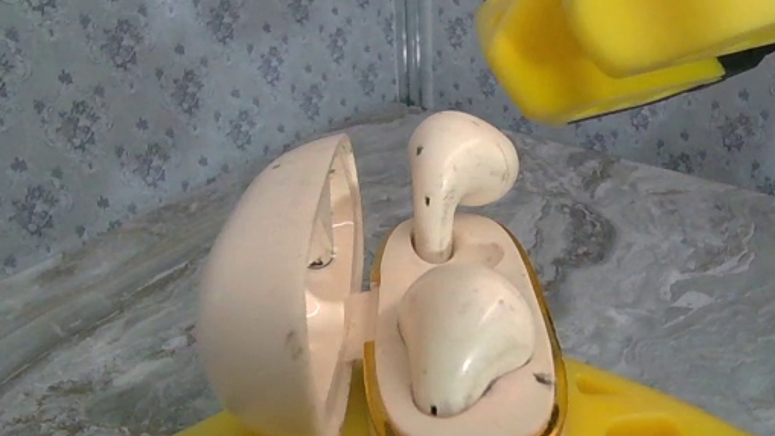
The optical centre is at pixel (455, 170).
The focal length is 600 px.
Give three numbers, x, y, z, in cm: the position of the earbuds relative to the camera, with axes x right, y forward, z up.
(0.1, 6.8, -1.9)
